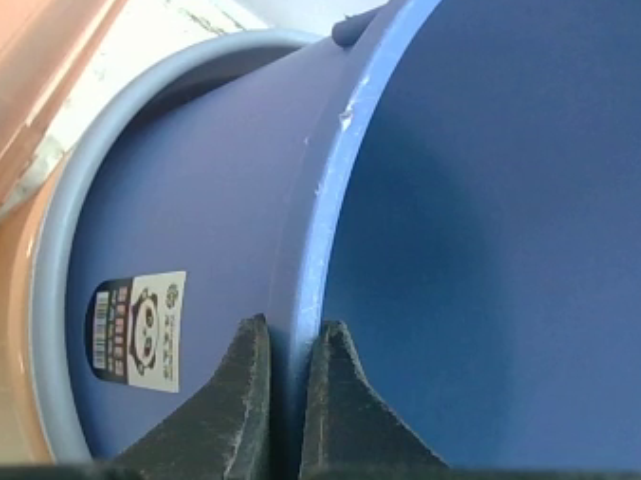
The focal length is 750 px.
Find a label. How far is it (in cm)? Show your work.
Position in the image: (131, 327)
Edge pixels: (130, 383), (136, 277)
Apparent span = sqrt((136 - 130)**2 + (383 - 277)**2) = 106 px
Actual span ~ 2.9 cm
Depth = focal length * actual span / apparent span = 750 * 2.9 / 106 = 20.5 cm
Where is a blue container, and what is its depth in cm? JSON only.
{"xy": [514, 175], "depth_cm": 31.6}
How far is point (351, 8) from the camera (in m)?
0.676
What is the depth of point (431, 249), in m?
0.339
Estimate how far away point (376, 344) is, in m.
0.342
